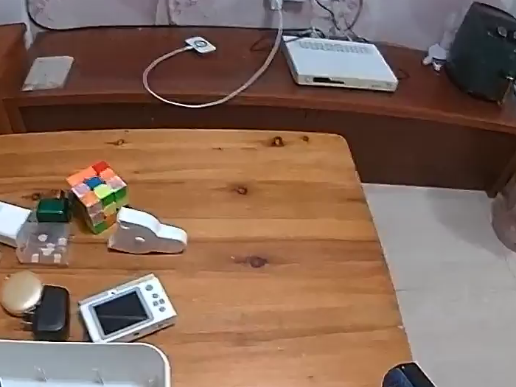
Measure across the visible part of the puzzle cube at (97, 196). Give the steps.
Real span ~ 6.1 cm
Edges: (77, 209), (123, 181)
Span in the image = sqrt((123 - 77)**2 + (209 - 181)**2) = 54 px
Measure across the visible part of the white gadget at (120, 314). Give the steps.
Real span ~ 8.8 cm
Edges: (86, 328), (167, 296)
Span in the image = sqrt((167 - 86)**2 + (328 - 296)**2) = 87 px
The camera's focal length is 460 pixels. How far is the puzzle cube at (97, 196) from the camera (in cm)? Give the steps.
Depth = focal length * real span / span in the image = 460 * 6.1 / 54 = 52.0 cm
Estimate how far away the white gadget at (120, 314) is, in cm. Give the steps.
Depth = focal length * real span / span in the image = 460 * 8.8 / 87 = 46.5 cm
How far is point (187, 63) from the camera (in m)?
1.27
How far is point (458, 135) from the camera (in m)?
1.27
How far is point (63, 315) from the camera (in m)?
0.45
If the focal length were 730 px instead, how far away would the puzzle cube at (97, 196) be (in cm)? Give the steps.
Depth = focal length * real span / span in the image = 730 * 6.1 / 54 = 82.5 cm
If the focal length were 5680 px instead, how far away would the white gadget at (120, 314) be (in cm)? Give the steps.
Depth = focal length * real span / span in the image = 5680 * 8.8 / 87 = 574.5 cm
